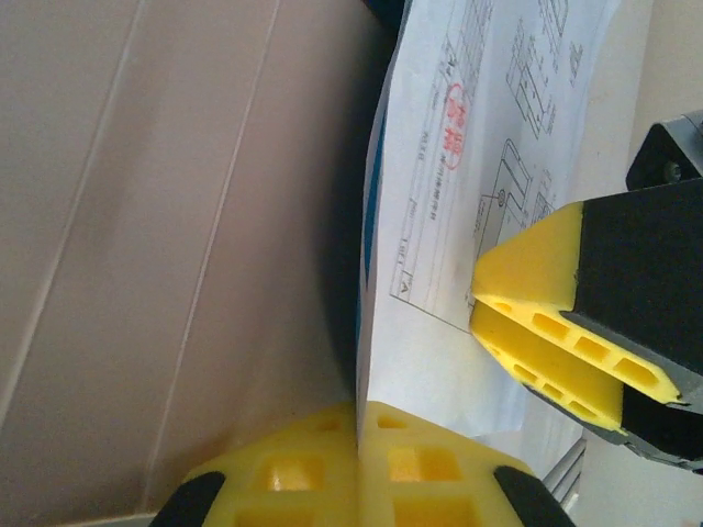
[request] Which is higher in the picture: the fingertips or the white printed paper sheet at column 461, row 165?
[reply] the white printed paper sheet at column 461, row 165
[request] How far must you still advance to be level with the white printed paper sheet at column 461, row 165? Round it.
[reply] 7 centimetres
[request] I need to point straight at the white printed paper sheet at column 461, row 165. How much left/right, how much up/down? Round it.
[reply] right: 3 centimetres / up: 4 centimetres
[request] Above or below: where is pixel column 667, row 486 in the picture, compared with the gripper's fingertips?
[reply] below
